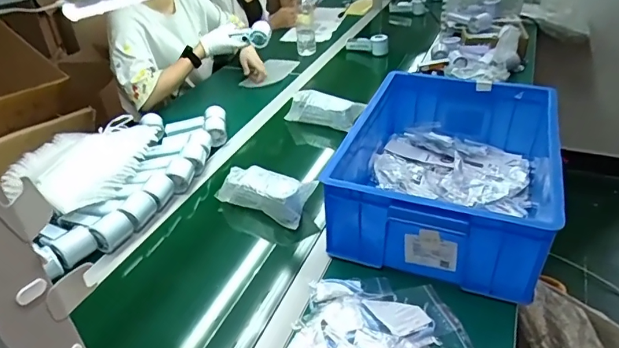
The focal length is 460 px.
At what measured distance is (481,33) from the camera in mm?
1436

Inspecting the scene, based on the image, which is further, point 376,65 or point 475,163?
point 376,65

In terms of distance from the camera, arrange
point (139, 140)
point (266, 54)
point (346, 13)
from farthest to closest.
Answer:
1. point (346, 13)
2. point (266, 54)
3. point (139, 140)

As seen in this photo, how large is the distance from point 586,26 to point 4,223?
6.455 feet

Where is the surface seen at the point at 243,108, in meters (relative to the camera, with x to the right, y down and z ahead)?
(-0.215, -0.213, 1.505)

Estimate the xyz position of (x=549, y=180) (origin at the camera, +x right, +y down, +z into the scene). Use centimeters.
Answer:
(44.4, 1.1, 85.8)

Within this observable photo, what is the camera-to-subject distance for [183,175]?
3.151 feet

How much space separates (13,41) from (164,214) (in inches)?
31.80

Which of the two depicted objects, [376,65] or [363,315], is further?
[376,65]

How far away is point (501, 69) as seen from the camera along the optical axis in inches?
51.12

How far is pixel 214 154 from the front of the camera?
1.109 m

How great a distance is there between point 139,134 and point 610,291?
1598mm

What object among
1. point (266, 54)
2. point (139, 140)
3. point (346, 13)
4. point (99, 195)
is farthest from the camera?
point (346, 13)

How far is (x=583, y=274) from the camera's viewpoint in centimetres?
164.6

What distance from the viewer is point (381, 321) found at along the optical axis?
25.60 inches

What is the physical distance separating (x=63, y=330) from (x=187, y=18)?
1.286 m

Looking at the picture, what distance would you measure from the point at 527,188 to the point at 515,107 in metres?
0.192

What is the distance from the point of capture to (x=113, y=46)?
1.241m

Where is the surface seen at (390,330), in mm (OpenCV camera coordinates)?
(111, 217, 638)

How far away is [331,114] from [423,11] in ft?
2.917

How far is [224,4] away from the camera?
1734mm

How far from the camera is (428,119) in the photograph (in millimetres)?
1048
